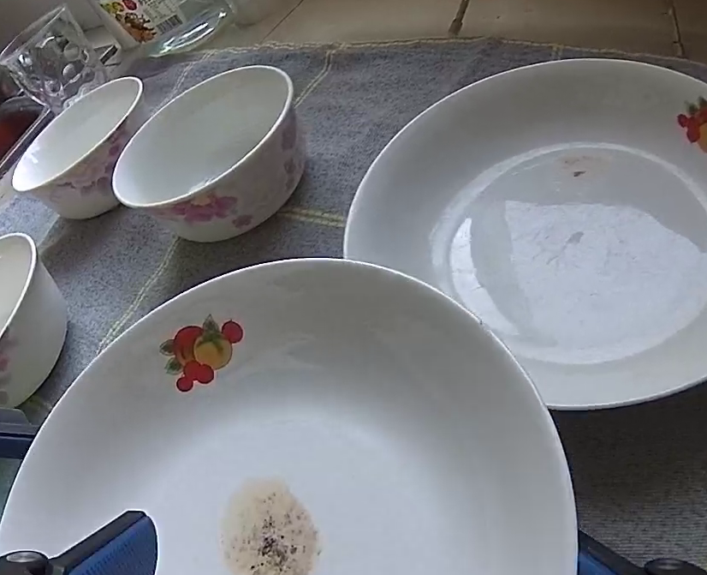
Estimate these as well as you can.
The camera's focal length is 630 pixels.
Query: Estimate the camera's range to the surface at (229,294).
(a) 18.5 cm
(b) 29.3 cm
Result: a
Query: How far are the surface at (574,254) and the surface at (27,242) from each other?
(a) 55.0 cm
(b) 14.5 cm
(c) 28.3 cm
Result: c
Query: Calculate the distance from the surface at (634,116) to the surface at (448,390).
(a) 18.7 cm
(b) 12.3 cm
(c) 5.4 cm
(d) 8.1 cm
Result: a
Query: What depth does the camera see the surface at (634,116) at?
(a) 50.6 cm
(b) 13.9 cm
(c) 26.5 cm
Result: c
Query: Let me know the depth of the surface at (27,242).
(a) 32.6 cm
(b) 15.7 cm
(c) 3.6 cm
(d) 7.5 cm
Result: a
